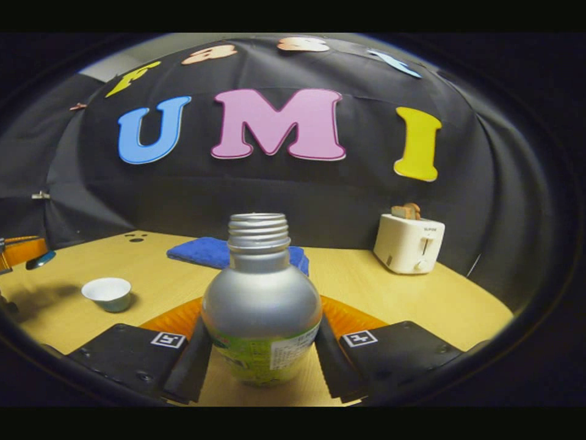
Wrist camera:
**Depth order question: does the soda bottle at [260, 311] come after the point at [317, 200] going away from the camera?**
No.

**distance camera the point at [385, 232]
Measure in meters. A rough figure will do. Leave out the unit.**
0.53

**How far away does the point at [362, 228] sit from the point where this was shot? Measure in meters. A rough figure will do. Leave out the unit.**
0.59

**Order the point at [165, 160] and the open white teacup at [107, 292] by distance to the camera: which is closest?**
open white teacup at [107, 292]

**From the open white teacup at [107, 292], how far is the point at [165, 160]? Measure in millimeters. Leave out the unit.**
501

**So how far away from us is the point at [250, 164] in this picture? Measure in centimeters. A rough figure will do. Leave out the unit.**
52

